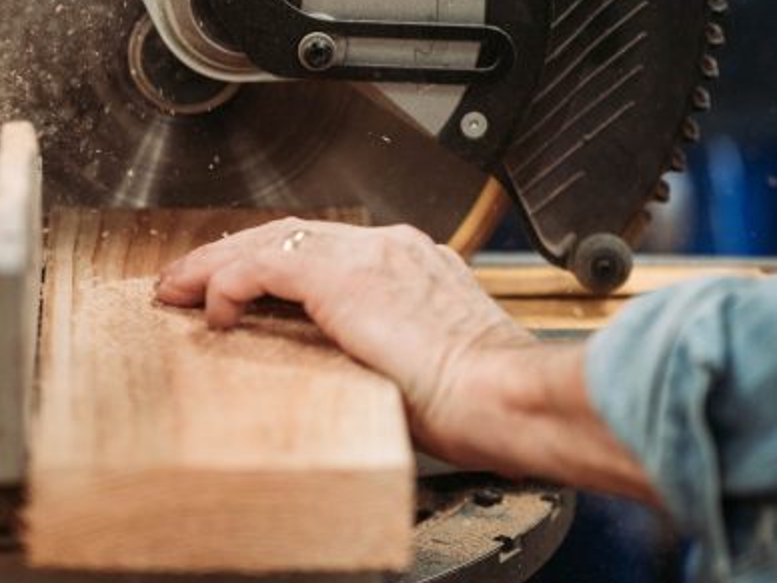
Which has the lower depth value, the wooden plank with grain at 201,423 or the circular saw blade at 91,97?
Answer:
the wooden plank with grain
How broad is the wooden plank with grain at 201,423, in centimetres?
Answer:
14.1 cm
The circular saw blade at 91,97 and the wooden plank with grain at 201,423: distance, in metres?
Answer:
0.253 m
